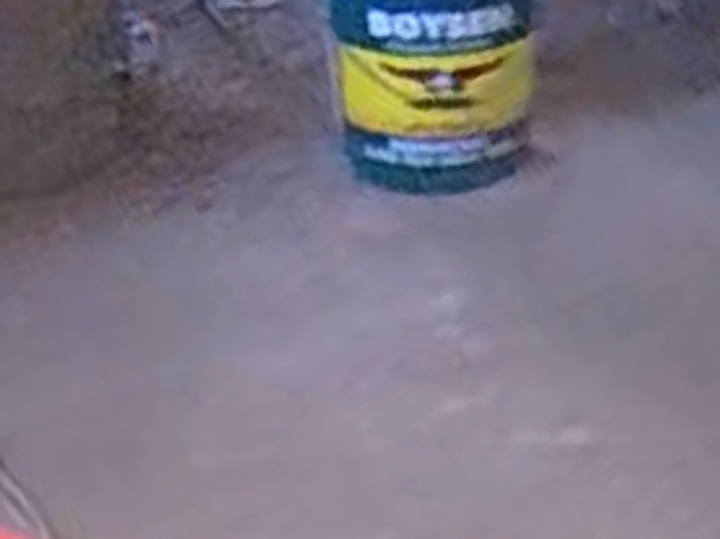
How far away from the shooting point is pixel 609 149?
1.972 m

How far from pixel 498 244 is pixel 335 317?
22.0 cm

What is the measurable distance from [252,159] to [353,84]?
0.199 metres

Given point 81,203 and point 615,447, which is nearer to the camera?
point 615,447

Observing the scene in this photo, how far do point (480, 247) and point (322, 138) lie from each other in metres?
0.367

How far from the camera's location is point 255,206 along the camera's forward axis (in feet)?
6.394

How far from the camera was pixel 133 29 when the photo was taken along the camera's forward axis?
8.883 feet

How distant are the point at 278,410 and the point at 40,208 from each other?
814mm

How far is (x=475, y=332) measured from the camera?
166.4 cm

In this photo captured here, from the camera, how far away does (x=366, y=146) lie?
79.30 inches

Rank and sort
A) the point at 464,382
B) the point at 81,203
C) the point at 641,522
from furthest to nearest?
the point at 81,203 → the point at 464,382 → the point at 641,522

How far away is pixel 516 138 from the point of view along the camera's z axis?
79.69 inches

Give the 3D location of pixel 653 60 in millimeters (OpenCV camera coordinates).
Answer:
(390, -277, 2100)

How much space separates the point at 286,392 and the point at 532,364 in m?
0.248

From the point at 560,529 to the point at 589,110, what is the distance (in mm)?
774

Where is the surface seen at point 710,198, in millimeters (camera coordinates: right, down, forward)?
(401, -81, 1811)

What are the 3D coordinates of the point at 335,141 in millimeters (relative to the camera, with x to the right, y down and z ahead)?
(-31, -164, 2052)

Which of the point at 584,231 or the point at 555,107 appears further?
the point at 555,107

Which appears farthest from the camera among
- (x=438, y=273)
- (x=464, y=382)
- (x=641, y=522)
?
(x=438, y=273)

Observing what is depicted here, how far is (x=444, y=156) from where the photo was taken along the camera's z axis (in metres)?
2.034

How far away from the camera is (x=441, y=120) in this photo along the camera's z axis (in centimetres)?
199.6

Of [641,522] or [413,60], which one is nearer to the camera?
[641,522]

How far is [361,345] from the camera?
166.9cm
